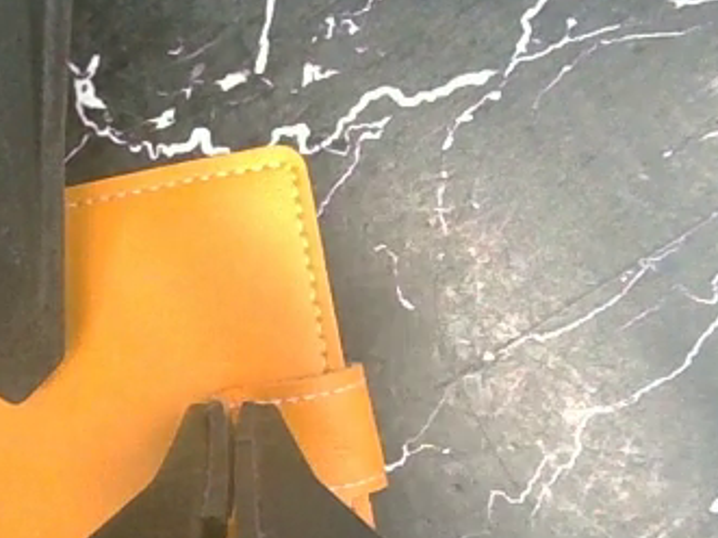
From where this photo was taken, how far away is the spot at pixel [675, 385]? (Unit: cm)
Approx. 17.4 cm
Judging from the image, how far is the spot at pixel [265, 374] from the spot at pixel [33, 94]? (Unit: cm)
Approx. 6.0 cm
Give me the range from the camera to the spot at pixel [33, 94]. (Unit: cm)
Approx. 12.5 cm
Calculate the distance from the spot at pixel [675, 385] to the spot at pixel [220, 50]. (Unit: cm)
Approx. 10.3 cm
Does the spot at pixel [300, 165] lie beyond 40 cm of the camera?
No
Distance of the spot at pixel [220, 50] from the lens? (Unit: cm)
Approx. 17.7 cm
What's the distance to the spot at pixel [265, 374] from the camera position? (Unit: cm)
Approx. 15.7 cm
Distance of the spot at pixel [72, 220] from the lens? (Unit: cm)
Approx. 15.8 cm
